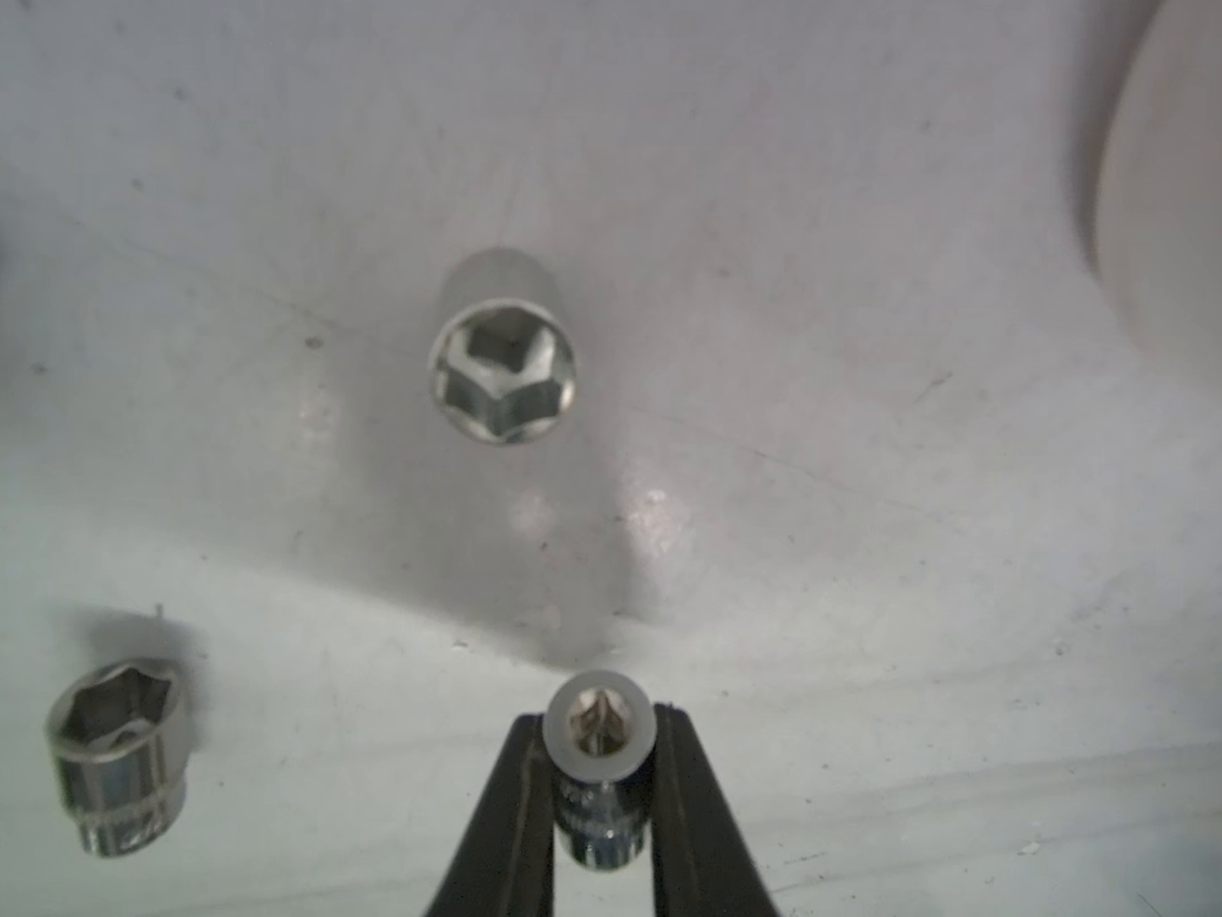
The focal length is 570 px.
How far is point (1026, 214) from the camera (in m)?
0.078
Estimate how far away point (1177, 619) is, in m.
0.136
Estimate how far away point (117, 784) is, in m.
0.081
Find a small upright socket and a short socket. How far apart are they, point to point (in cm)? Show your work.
Small upright socket: at (600, 820), depth ≈ 7.9 cm
Short socket: at (118, 761), depth ≈ 8.0 cm
Offset across the image ≈ 6.8 cm
Depth offset = 8.0 - 7.9 = 0.1 cm
Straight-line distance = sqrt(offset across the image^2 + depth offset^2) = sqrt(6.8^2 + 0.1^2) = 6.8 cm
